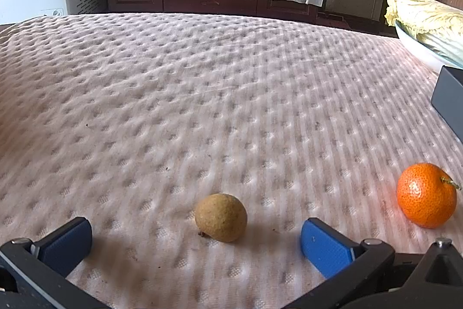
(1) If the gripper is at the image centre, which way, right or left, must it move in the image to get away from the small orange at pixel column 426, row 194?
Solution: Left
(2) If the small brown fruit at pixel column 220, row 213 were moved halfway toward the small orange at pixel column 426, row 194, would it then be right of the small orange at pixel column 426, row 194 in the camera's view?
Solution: No
